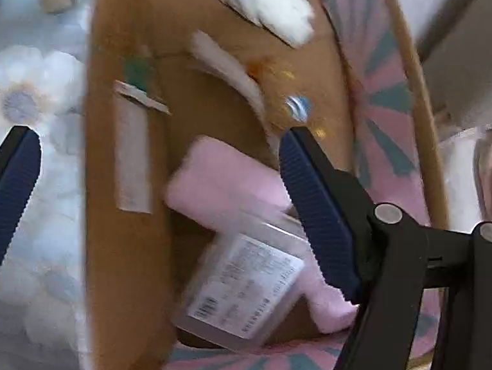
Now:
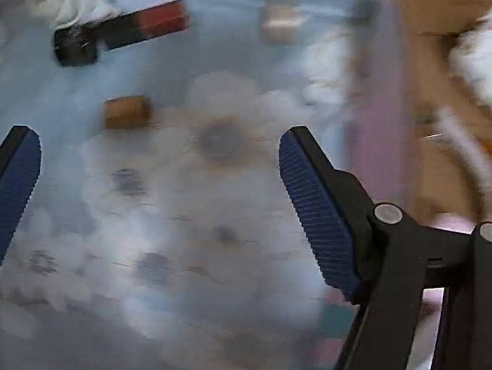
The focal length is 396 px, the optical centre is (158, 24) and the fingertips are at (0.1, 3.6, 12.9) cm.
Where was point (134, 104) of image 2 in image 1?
out of view
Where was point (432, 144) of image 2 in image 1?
[198, 73]
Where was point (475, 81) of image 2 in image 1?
[238, 3]
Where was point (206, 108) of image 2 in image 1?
[5, 78]
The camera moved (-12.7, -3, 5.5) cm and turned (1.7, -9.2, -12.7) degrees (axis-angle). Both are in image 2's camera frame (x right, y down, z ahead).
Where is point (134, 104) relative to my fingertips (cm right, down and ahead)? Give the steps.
Same point in image 1: out of view, so can't triangulate
Depth by eye ≈ 28.9 cm
Right of the camera = (x − centre x) × depth ÷ focal length = (134 − 158) × 28.9 ÷ 396 = -1.8 cm
Down from the camera = (y − centre y) × depth ÷ focal length = (104 − 24) × 28.9 ÷ 396 = 5.8 cm
Offset = (right, down, depth) − fingertips = (-1.8, 5.8, 28.9) − (0.1, 3.6, 12.9) = (-1.9, 2.2, 16.0) cm
Between the fingers? no
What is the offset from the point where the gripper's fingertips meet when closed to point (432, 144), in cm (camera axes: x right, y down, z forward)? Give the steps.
Same point in image 1: (198, 73)
Lens distortion: too large to triangulate
Depth by eye ≈ 22.1 cm
Right of the camera ≈ 19.4 cm
Down from the camera ≈ 8.5 cm
Offset = (right, down, depth) − fingertips = (19.4, 8.5, 22.1) − (0.1, 3.6, 12.9) = (19.3, 4.9, 9.2) cm
Between the fingers? no
